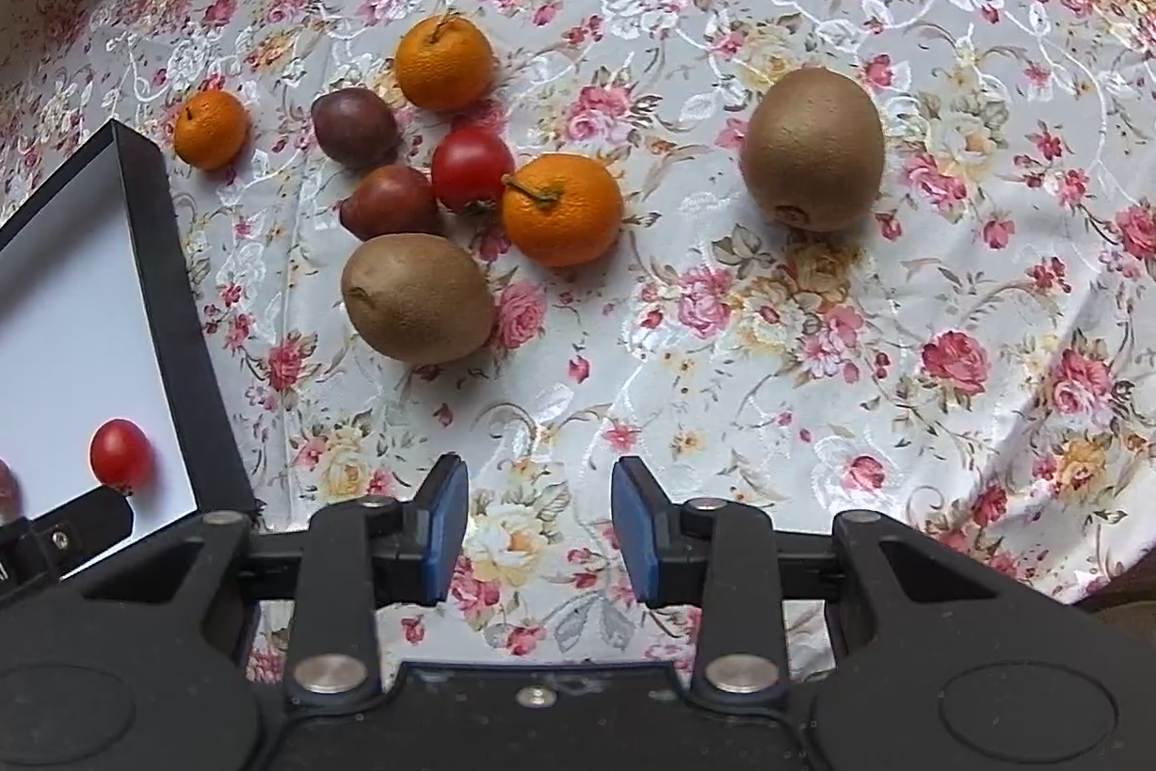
depth at the small orange mandarin at (560, 207) ... 9.7 inches
distance from the dark purple oval fruit at (357, 131) to the small orange mandarin at (560, 207) ... 4.0 inches
grip width for the small orange mandarin at (560, 207) ... 1.8 inches
the dark purple oval fruit at (357, 131) distance to camera ... 11.3 inches
